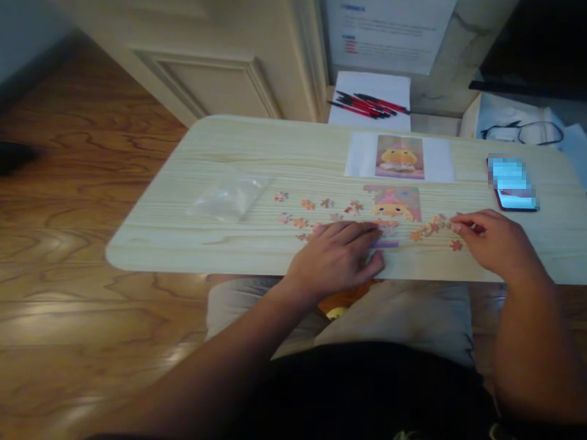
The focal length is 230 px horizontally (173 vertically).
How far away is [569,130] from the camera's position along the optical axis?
0.471 metres

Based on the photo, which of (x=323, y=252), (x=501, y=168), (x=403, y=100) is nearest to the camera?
(x=323, y=252)

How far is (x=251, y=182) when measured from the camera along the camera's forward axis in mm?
447

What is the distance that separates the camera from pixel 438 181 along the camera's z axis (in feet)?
1.217

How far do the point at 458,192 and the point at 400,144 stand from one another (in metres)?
0.179

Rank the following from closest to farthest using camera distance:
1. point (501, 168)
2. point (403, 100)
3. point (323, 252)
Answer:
point (323, 252) → point (501, 168) → point (403, 100)

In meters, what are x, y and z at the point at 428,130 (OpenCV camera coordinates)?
(0.448, -0.423, 0.696)

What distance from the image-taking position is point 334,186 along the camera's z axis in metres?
0.414

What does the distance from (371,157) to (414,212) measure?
6.61 inches

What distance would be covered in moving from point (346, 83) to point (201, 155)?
1.502 feet

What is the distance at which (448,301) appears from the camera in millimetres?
418

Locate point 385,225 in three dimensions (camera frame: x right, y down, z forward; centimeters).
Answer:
(14.1, 1.4, 36.2)

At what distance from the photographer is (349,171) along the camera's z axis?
1.384 ft

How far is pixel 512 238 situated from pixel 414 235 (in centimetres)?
14.5

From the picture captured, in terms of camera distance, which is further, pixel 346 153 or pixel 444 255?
pixel 346 153

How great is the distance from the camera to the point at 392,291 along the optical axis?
48.2cm

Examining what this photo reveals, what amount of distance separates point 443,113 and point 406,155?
0.557 meters

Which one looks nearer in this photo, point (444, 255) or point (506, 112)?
point (444, 255)

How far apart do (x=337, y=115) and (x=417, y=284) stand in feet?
1.907

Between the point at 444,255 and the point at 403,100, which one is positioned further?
the point at 403,100

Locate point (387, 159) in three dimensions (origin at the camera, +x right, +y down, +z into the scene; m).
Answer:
(0.169, -0.155, 0.412)

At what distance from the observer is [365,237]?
0.318 metres

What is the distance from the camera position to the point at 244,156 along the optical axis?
1.557ft
